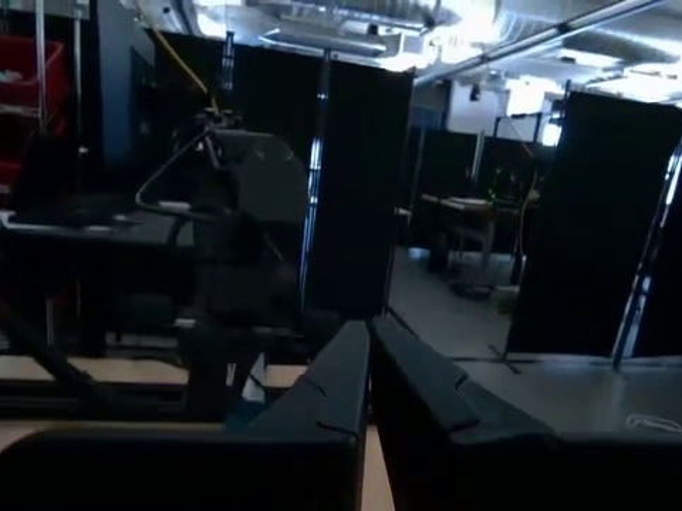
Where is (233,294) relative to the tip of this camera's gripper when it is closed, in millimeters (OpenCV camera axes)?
(-100, 16, 291)

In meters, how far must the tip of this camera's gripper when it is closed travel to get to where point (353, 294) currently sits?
2.60

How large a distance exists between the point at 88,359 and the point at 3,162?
154.2 cm

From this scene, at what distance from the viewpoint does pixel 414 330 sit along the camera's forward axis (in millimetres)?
3296

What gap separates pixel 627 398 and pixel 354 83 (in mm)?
2421

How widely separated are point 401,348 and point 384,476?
1.826ft

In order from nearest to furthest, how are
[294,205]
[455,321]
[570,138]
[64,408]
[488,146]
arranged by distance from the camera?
[294,205] → [64,408] → [570,138] → [455,321] → [488,146]

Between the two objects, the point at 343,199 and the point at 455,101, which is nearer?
the point at 343,199

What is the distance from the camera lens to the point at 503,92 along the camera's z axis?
454.9cm

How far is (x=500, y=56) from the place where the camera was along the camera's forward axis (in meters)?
4.30

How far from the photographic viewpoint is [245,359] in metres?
0.41

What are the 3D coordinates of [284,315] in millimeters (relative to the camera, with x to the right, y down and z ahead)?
(-50, 53, 406)

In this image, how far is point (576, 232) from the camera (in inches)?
118.04

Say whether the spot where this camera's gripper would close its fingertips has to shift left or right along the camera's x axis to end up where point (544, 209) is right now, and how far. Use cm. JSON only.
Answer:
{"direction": "right", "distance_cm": 127.5}

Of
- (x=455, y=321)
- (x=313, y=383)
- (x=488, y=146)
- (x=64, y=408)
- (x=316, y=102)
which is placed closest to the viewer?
(x=313, y=383)

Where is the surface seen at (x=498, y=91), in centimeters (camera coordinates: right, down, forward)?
(152.6, -160.0, 455.0)

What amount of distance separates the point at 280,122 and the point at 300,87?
0.22 m

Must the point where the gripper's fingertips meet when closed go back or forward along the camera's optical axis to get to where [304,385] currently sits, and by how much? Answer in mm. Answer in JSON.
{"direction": "back", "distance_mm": 38}

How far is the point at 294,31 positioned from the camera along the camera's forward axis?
4185mm

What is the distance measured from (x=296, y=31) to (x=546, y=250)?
114.27 inches

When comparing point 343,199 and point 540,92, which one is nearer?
point 343,199

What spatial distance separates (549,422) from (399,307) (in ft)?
5.06

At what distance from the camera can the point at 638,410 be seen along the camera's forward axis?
2632 millimetres

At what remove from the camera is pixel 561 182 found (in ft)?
9.57

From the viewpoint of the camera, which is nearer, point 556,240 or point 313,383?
point 313,383

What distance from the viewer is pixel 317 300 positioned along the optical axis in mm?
2672

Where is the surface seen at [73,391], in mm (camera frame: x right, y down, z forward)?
(-363, 184, 602)
